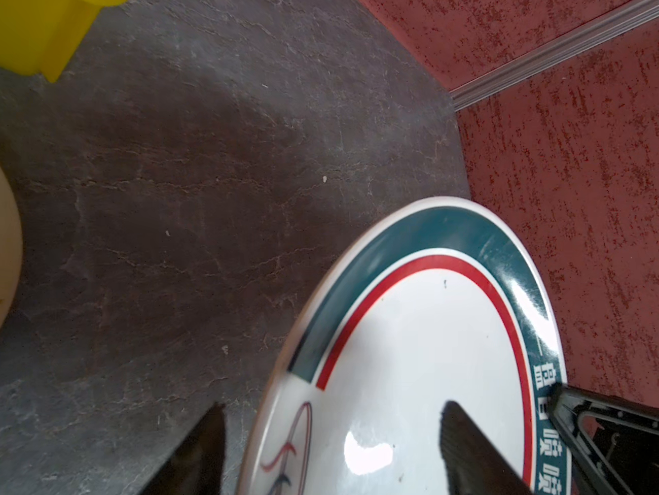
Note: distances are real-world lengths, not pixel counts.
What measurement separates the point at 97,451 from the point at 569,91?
846mm

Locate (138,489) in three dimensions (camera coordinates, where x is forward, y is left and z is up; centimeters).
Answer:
(18.4, 9.8, -11.5)

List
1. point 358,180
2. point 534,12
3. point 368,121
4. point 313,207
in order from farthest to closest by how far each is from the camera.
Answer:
point 534,12, point 368,121, point 358,180, point 313,207

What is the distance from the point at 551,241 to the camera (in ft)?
2.162

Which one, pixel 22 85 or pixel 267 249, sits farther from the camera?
pixel 267 249

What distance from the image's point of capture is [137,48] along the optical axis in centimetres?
22.0

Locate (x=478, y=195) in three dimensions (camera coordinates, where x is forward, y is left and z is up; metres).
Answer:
(0.754, -0.333, 0.111)

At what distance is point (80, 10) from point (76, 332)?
136 millimetres

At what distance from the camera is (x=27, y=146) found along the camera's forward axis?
17.1 cm

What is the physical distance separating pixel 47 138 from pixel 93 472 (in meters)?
0.158

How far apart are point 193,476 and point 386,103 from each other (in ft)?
1.582

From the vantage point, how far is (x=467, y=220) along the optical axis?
5.41 inches

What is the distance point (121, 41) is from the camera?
0.214 metres

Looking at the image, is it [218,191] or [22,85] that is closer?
[22,85]

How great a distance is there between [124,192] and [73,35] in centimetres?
8.0

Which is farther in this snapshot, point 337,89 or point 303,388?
point 337,89

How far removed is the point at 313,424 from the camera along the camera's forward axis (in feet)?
0.321

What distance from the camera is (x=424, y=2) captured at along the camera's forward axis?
52.6 centimetres

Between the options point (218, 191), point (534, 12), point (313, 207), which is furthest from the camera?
point (534, 12)

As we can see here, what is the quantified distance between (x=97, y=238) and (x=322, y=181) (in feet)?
0.668

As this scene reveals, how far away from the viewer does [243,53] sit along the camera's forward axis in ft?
0.952

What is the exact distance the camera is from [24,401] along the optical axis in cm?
15.7

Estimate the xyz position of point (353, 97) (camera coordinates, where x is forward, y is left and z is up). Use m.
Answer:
(0.417, -0.030, 0.176)
